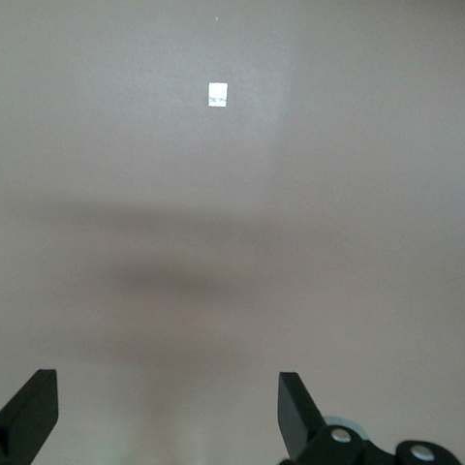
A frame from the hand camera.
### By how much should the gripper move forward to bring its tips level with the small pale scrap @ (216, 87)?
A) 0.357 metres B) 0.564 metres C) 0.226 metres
A)

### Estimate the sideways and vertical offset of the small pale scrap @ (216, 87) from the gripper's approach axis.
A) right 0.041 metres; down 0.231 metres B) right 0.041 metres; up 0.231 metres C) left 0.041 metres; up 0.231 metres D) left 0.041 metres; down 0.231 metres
B)

